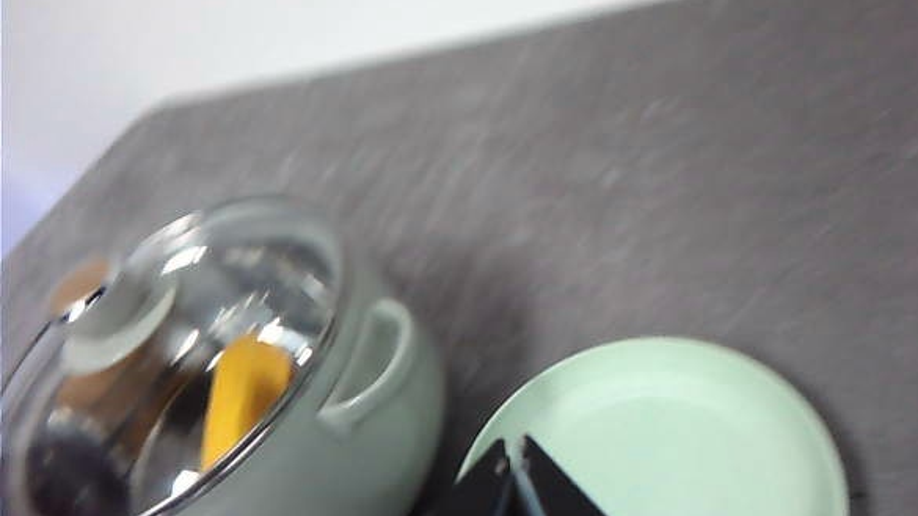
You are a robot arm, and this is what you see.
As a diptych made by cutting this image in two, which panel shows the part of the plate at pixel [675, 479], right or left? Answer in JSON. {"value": "right"}
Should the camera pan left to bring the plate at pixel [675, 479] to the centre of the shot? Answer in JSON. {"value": "no"}
